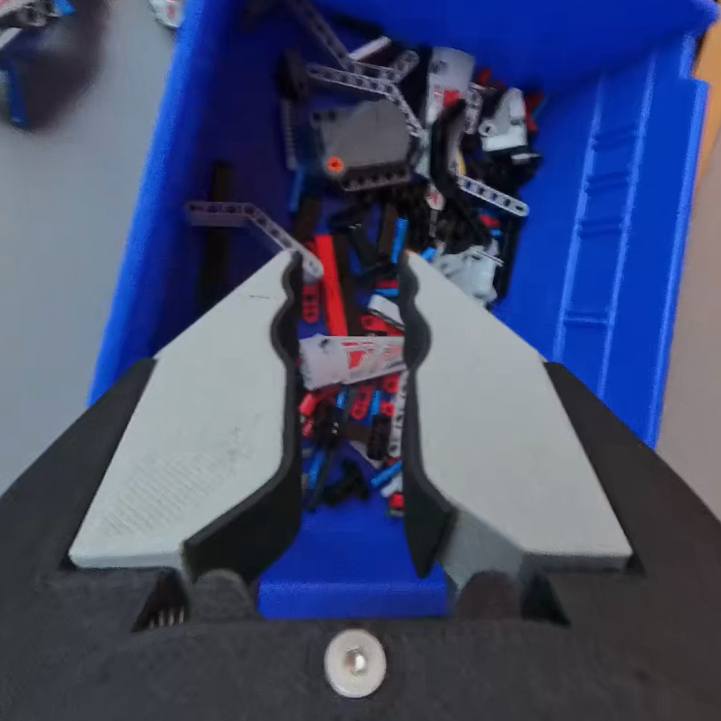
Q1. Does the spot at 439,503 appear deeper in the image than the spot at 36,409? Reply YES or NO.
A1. NO.

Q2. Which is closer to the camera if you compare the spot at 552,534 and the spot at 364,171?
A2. The spot at 552,534.

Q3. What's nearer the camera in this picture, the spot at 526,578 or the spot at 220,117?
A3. The spot at 526,578.

